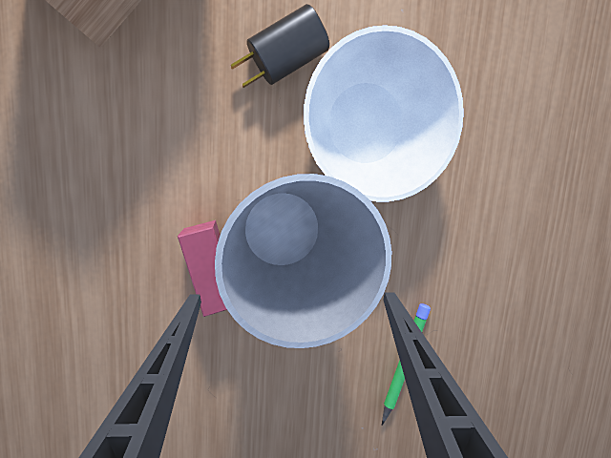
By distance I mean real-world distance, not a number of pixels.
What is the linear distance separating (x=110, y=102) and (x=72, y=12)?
0.056 m

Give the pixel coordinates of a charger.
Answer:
[286,45]

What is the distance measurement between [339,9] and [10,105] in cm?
21.2

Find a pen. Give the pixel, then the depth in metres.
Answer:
[398,374], 0.287 metres

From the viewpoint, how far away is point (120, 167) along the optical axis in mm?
229

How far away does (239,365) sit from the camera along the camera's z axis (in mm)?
268

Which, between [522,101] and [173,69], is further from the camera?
[522,101]

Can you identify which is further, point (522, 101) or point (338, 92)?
point (522, 101)

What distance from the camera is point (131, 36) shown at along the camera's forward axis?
0.218 m

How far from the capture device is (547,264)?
0.305 m

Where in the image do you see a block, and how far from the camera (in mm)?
[202, 263], 220 mm

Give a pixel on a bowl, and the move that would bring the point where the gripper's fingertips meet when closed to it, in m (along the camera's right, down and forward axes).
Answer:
[384, 113], offset (0.061, -0.112, 0.094)

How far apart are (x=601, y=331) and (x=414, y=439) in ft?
0.657

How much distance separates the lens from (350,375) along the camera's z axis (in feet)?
0.943

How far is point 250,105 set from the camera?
23.7 centimetres

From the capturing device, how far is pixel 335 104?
0.244 metres

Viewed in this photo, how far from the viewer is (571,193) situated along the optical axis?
0.974 feet

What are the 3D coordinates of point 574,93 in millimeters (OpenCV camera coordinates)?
(212, -107, 281)

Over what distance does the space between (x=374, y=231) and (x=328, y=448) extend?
8.60 inches

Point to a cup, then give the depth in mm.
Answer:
(303, 260), 255 mm

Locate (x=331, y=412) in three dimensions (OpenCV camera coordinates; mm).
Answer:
(21, 150, 290)

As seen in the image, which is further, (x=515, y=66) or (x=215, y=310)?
(x=515, y=66)
